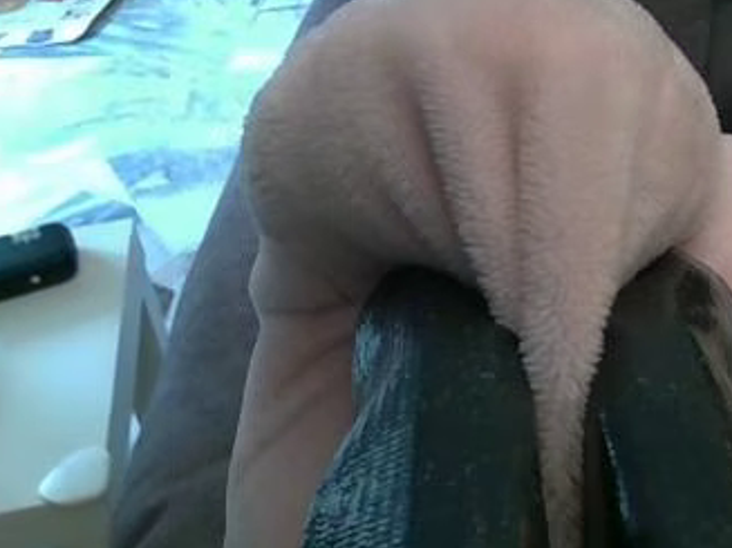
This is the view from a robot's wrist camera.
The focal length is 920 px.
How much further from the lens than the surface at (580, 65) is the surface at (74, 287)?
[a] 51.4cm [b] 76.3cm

b

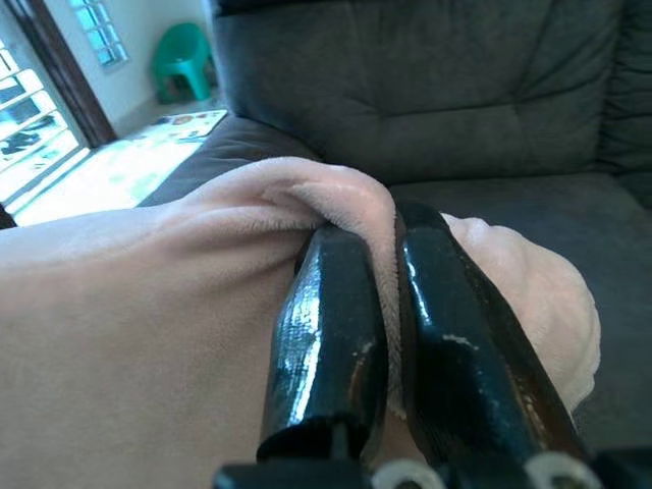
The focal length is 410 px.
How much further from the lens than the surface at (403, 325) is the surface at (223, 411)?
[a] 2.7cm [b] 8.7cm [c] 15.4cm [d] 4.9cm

a

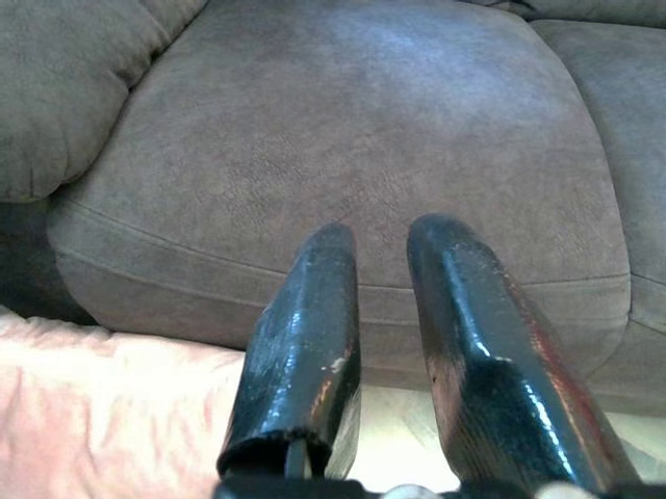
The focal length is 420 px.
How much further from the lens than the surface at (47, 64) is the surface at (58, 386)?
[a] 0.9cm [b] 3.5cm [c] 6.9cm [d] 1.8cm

c

